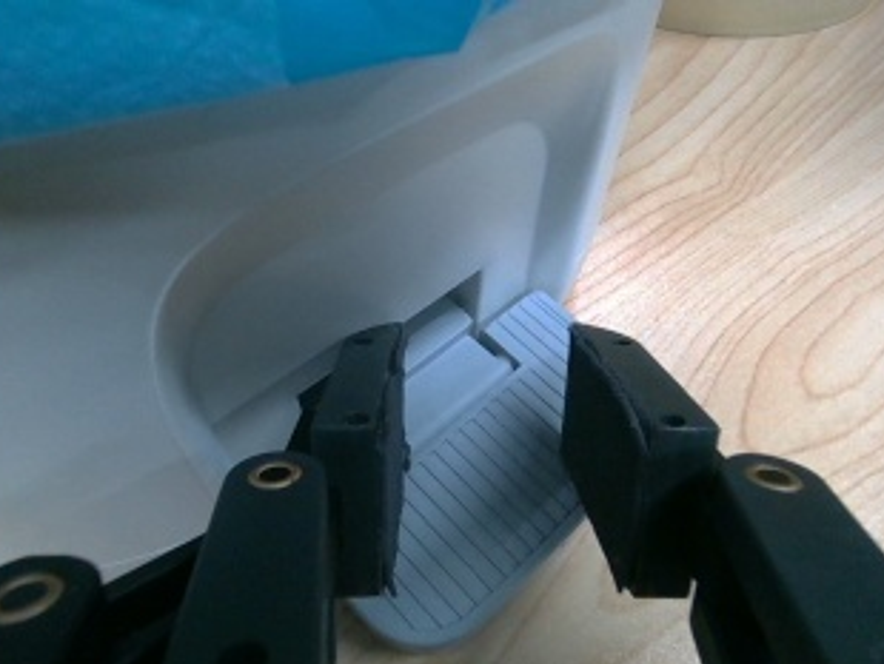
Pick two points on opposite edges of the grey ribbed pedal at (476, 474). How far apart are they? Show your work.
True size ≈ 2.6 cm
Edges: (426, 443), (569, 531)
Size in the image = √((569 - 426)² + (531 - 443)²) = 168 px
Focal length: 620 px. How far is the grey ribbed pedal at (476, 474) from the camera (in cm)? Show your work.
Depth = focal length × true size / size in the image = 620 × 2.6 / 168 = 9.6 cm
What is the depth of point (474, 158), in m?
0.077
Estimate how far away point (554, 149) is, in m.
0.088
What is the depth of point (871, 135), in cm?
18.8
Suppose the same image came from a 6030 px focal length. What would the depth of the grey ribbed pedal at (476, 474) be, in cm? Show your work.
Depth = focal length × true size / size in the image = 6030 × 2.6 / 168 = 93.3 cm
